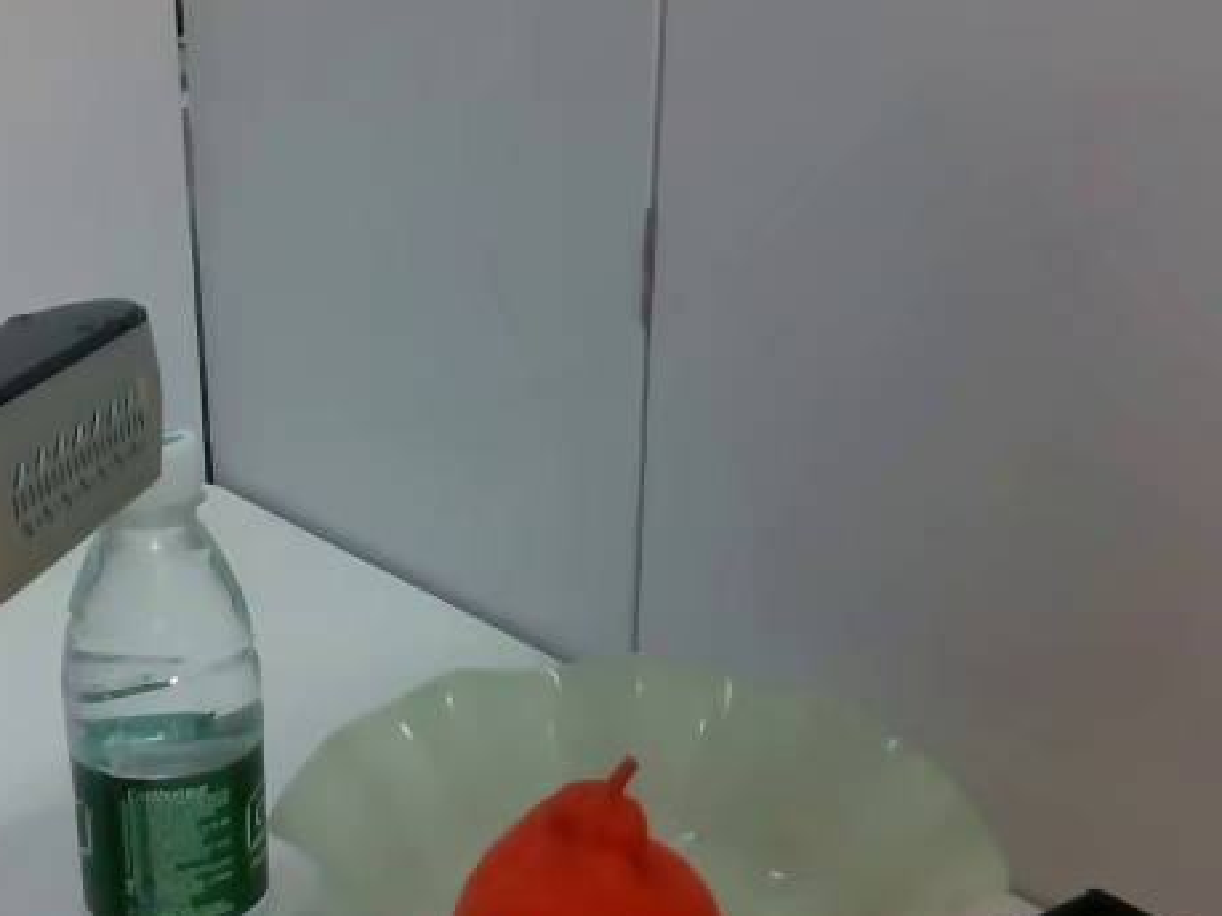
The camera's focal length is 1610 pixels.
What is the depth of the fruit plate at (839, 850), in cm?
48.7
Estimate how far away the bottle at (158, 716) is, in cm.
48.0
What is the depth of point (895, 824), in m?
0.52
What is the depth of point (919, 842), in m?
0.51
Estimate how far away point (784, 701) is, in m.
0.58
